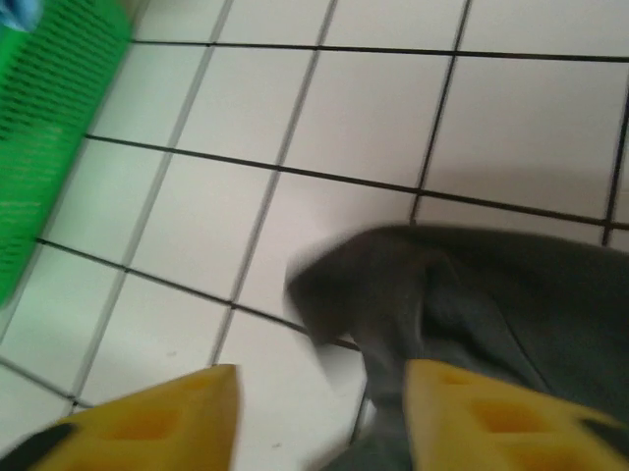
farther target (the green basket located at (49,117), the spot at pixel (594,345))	The green basket located at (49,117)
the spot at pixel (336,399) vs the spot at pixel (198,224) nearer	The spot at pixel (336,399)
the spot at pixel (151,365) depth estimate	26.5 cm
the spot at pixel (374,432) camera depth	21.0 cm
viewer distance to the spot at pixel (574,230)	20.7 cm
